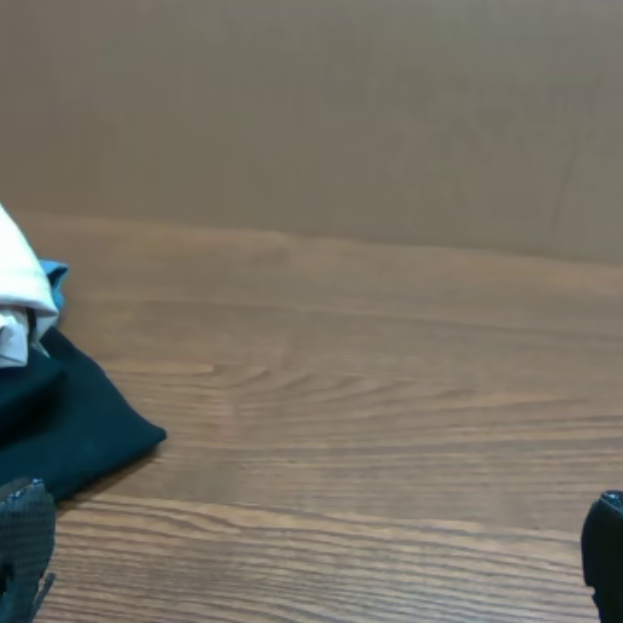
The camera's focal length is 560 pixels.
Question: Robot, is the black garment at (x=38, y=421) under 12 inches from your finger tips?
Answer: yes

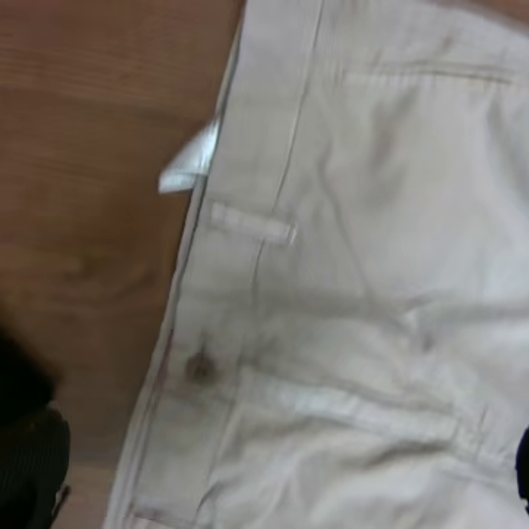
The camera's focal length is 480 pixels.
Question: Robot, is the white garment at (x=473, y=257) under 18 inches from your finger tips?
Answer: yes

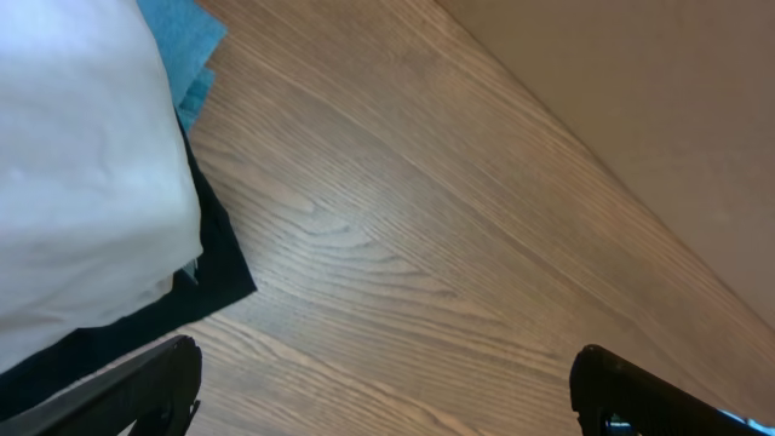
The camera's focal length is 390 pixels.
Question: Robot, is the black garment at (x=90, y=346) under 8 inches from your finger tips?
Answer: no

